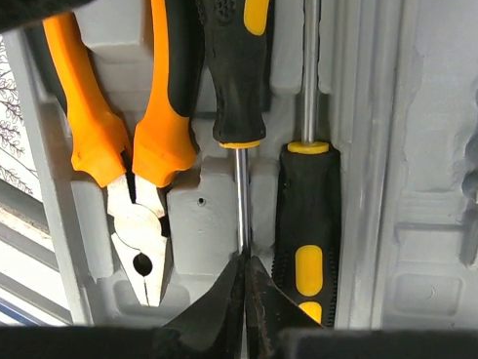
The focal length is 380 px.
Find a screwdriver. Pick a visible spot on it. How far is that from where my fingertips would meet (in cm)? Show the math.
Where the fingertips would meet: pixel (245, 265), depth ≈ 14.9 cm
Screwdriver: pixel (307, 243), depth ≈ 13.4 cm
Ahead = object depth - fingertip depth = 13.4 - 14.9 = -1.5 cm
Right of the fingertips ≈ 2.2 cm
Down from the fingertips ≈ -1.0 cm
Distance = √(ahead² + right² + down²) = √((-1.5)² + 2.2² + (-1.0)²) = 2.8 cm
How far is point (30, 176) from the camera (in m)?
0.174
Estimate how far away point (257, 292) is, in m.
0.105
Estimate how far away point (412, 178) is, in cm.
14.1
